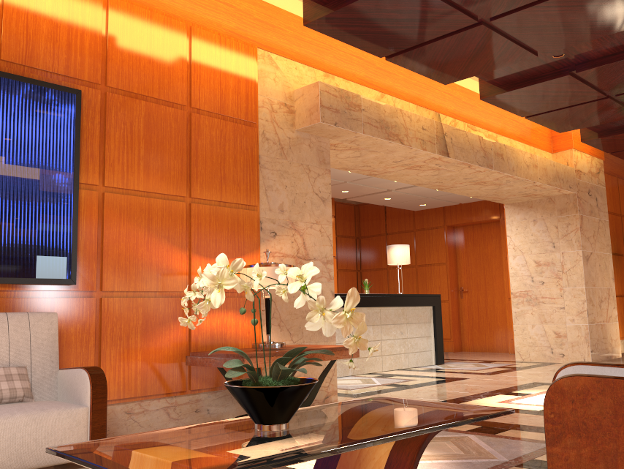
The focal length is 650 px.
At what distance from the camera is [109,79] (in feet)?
16.6

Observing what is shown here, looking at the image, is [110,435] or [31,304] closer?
[31,304]

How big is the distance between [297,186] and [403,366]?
15.1 ft

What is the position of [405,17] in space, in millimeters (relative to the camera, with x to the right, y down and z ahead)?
(778, -1791, 5317)

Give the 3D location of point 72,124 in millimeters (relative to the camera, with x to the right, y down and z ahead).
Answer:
(-1767, -810, 4755)

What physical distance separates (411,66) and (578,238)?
569cm

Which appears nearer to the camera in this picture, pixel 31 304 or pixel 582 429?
pixel 582 429

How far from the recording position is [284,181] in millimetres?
6399

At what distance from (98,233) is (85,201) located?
257 mm

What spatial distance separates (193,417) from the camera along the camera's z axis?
17.6 feet

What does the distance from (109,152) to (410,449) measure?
11.7 feet

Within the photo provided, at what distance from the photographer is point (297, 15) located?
676 cm

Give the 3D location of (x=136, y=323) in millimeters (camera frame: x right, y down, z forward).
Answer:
(-1360, 684, 5029)

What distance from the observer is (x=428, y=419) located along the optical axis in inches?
93.2

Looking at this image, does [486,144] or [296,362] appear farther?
[486,144]

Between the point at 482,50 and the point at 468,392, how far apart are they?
3.56m

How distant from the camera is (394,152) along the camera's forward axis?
7.62 meters

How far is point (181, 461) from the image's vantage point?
5.86 feet

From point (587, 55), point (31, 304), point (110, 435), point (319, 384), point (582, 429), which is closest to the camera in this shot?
point (582, 429)

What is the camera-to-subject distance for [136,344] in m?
5.01

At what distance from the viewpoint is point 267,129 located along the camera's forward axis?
6.31 m

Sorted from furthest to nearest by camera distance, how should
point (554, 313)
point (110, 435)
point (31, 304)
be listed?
1. point (554, 313)
2. point (110, 435)
3. point (31, 304)

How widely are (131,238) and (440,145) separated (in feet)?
13.9
